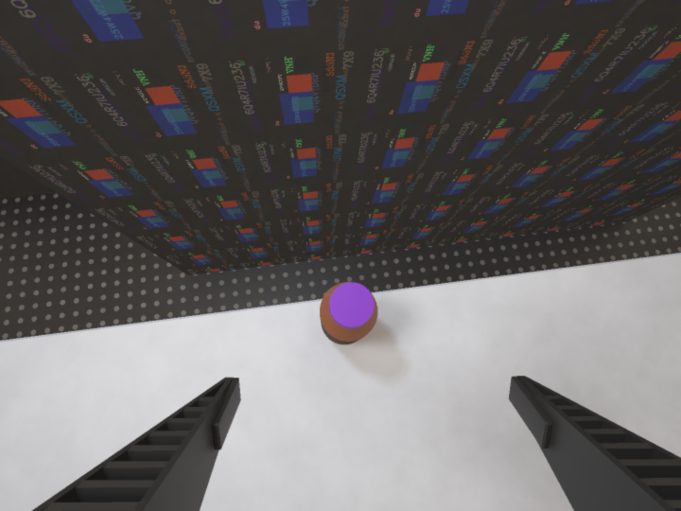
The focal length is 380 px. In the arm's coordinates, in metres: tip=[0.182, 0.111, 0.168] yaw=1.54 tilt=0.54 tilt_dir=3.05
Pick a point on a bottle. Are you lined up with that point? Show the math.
Bottle: pixel (347, 312)
Going straight down, the gripper lands at: (342, 370)
Offset right in the image ~ -0.001 m
Offset up in the image ~ 0.040 m
Image right, in the arm's axes = (cos(yaw), sin(yaw)) = (cos(1.54), sin(1.54)) = (0.031, 1.000)
Image up, in the arm's axes = (-sin(yaw), cos(yaw)) = (-1.000, 0.031)
Move = offset right * image right + offset up * image up = -0.001 * (0.031, 1.000) + 0.040 * (-1.000, 0.031) = (-0.040, 0.000) m
Target = tip + move = (0.182, 0.111) + (-0.040, 0.000) = (0.142, 0.111) m
Length of the move = sqrt((-0.040)**2 + 0.000**2) = 0.040 m
Lined up (within 0.02 m)? 0.040 >= 0.02, so no
